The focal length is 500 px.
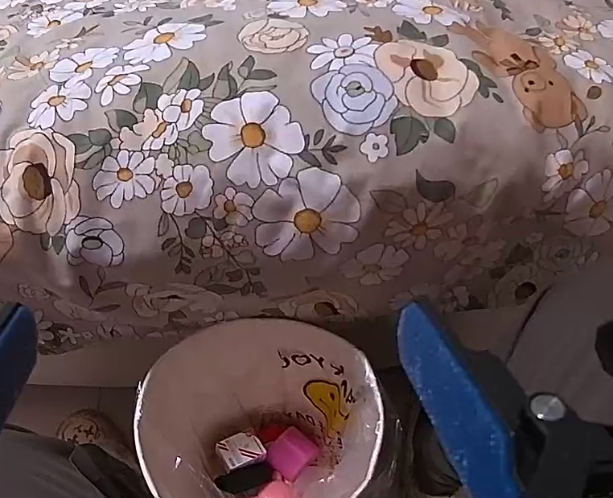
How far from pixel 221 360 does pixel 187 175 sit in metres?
0.268

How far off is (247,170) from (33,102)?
20.7 centimetres

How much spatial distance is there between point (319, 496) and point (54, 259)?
36.3 centimetres

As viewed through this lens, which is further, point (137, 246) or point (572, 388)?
point (137, 246)

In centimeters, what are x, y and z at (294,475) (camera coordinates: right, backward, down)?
(-0.5, -64.2, 31.7)

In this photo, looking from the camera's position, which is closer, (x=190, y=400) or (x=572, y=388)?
(x=572, y=388)

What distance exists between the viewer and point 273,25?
16.51 inches

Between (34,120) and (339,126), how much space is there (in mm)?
254

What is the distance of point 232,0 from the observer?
486mm

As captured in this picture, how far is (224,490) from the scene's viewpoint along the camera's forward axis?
0.601 meters

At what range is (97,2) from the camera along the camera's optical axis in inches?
21.18

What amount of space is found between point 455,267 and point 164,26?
369mm

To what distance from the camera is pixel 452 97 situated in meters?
0.371

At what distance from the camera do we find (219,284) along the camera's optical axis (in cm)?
41.5

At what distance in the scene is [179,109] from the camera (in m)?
0.363

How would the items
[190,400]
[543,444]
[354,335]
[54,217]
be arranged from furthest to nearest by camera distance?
[354,335], [190,400], [54,217], [543,444]

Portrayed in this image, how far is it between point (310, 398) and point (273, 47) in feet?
1.410

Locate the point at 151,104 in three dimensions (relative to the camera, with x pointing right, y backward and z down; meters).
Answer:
(-0.122, -0.365, -0.113)

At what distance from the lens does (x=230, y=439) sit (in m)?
0.642

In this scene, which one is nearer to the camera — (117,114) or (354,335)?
(117,114)

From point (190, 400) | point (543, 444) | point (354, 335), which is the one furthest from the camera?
point (354, 335)

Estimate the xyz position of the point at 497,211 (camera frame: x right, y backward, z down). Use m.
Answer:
(0.161, -0.391, -0.026)

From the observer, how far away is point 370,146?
1.184ft
